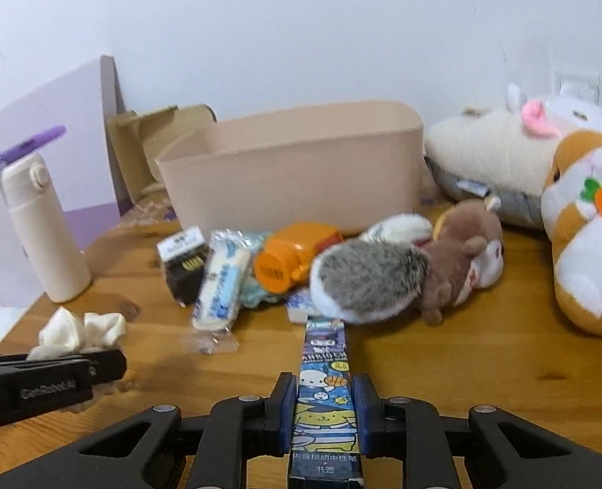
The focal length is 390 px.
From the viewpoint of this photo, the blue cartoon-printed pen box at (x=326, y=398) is 11 centimetres away.
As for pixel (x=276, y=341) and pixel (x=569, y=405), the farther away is pixel (x=276, y=341).
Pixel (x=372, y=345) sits 29 centimetres from the camera.
